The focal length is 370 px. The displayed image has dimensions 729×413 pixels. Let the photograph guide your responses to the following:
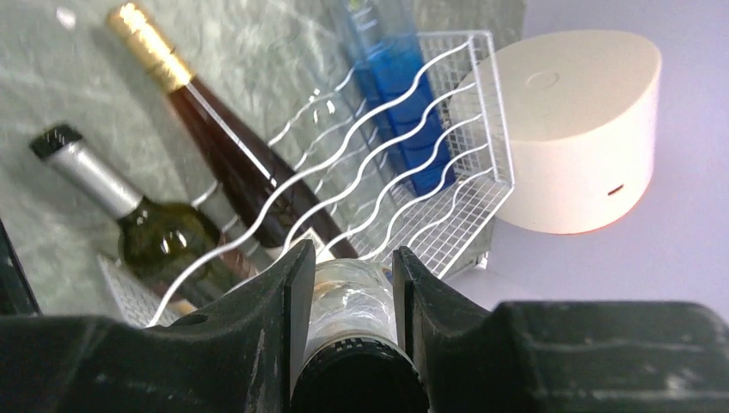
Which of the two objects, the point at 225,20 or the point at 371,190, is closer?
the point at 225,20

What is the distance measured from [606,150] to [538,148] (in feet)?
0.231

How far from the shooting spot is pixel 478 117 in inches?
16.26

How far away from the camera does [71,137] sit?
0.797ft

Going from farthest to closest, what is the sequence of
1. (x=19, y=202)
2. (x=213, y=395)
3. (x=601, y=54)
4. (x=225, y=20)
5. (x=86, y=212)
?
(x=601, y=54) > (x=225, y=20) > (x=86, y=212) > (x=19, y=202) > (x=213, y=395)

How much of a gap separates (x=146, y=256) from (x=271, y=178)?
11.6 centimetres

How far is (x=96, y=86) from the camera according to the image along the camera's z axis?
0.926 ft

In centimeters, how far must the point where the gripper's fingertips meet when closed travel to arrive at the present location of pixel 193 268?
17.2

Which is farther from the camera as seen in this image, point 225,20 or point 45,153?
point 225,20

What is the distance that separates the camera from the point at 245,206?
335 mm

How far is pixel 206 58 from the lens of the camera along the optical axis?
1.074 ft

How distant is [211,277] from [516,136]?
347 millimetres

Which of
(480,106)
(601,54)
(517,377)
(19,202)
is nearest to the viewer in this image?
(517,377)

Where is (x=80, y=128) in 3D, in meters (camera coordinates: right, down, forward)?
(-0.224, -0.058, 0.284)

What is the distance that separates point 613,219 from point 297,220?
0.403m

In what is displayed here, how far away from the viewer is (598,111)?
0.393m

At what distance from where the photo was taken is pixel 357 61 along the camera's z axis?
1.303ft

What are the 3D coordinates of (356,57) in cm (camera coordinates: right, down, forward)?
(-1.6, -15.6, 39.4)

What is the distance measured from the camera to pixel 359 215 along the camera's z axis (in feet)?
1.611

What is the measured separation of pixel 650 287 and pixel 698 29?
0.383 metres

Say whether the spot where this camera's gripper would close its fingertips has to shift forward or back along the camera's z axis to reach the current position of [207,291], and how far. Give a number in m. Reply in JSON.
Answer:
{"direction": "forward", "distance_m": 0.162}

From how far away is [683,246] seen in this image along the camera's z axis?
1.818 ft

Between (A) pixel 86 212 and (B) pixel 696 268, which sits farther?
(B) pixel 696 268

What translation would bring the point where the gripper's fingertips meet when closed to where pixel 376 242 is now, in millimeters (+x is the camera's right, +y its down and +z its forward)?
(14, 34, 373)

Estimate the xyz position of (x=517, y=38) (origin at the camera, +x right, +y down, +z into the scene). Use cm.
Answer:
(24.9, -28.4, 63.3)

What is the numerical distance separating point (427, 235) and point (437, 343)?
15.84 inches

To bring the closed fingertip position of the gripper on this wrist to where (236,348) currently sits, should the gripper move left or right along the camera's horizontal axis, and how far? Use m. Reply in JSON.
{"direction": "left", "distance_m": 0.016}
